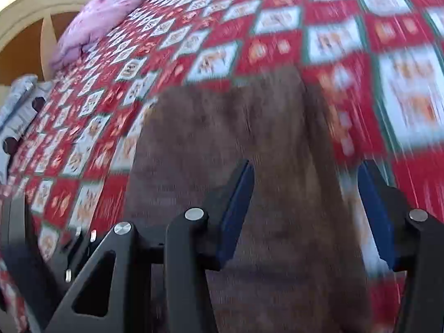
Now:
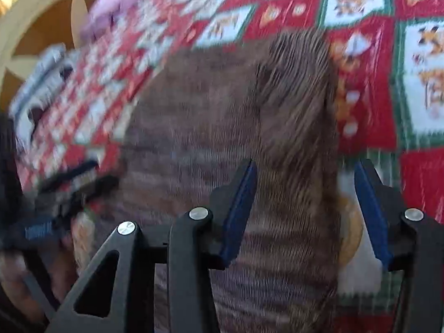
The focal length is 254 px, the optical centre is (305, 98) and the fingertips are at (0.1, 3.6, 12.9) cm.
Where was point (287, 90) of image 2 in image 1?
[283, 118]
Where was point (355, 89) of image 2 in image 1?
[345, 113]
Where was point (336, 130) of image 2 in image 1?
[332, 146]
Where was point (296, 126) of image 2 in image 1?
[294, 143]
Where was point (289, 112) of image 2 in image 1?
[286, 135]
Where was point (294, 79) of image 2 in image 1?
[289, 109]
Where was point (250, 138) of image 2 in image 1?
[255, 157]
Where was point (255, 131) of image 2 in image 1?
[256, 153]
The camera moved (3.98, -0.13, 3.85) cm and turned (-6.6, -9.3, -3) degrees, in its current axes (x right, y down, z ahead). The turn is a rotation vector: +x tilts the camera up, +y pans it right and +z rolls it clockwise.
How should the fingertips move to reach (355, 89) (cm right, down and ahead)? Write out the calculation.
Match in image 1: (345, 113)
Lens distortion: small
Without the rotation = (345, 113) rotated by (6.6, 9.3, 3) degrees = (389, 87)
Shift in x = 389 − 355 = 34 px
Pixels from centre = 389 − 305 = 84 px
Depth = (focal length × move right − pixels from centre × move ahead) / shift = (254 × 3.98 − 84 × 3.85) / 34 = (1010.92 − 323.4) / 34 = 687.52 / 34 = 20.2 cm
Right of the camera = (x − centre x) × depth / focal length = (355 − 305) × 20.2 / 254 = 4.0 cm
Down from the camera = (y − centre y) × depth / focal length = (89 − 98) × 20.2 / 254 = -0.7 cm
From the fingertips = (right, down, depth) − fingertips = (4.0, -0.7, 20.2) − (0.1, 3.6, 12.9) = (3.9, -4.3, 7.3) cm
Between the fingers? no
